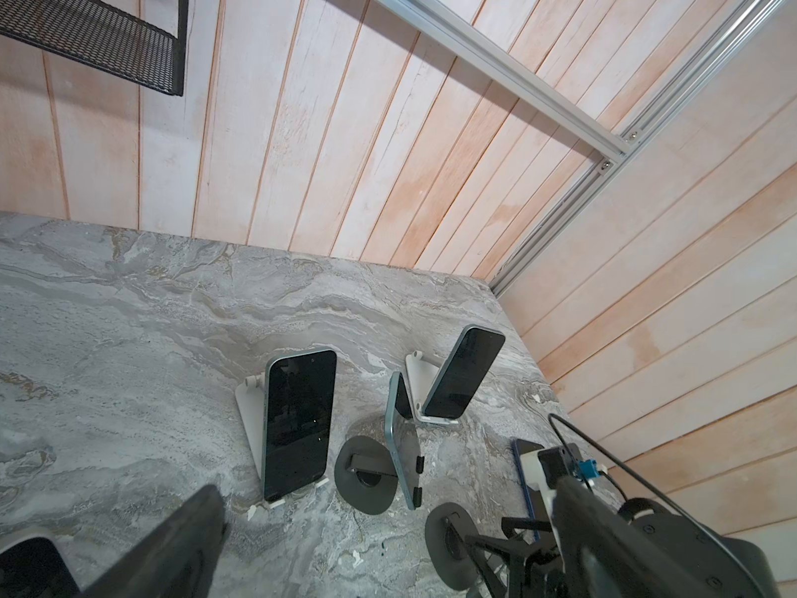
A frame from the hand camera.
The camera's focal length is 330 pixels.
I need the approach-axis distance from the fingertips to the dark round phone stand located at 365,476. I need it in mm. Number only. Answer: 216
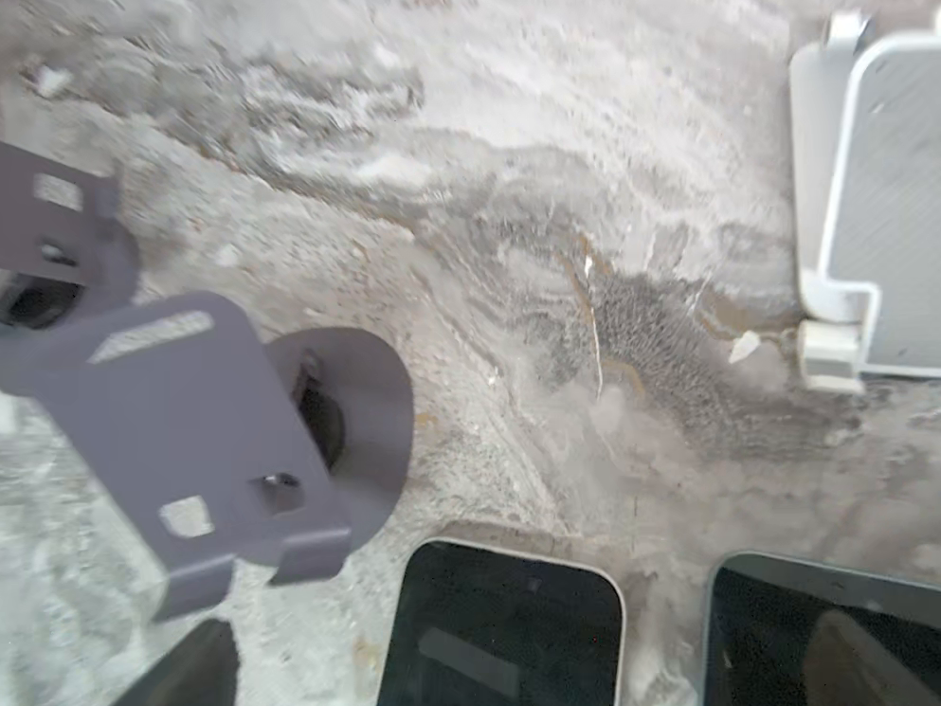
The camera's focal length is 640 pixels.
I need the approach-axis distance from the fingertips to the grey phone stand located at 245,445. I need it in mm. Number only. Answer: 72
